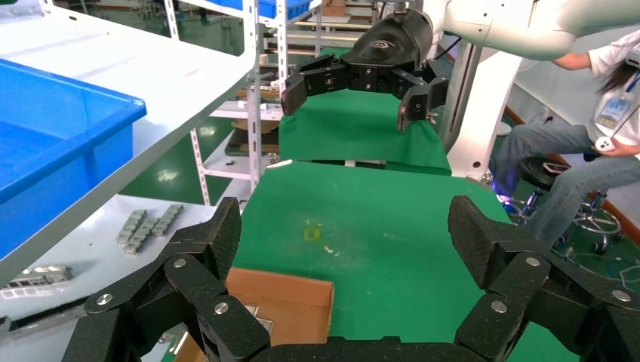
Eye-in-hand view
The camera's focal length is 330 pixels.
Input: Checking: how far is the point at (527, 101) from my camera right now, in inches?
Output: about 127 inches
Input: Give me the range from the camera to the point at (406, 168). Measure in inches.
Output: about 57 inches
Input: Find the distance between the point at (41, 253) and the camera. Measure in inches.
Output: about 10 inches
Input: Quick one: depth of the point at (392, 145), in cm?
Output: about 142 centimetres
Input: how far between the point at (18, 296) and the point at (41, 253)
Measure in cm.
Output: about 57 centimetres
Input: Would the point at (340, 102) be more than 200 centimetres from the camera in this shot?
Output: no
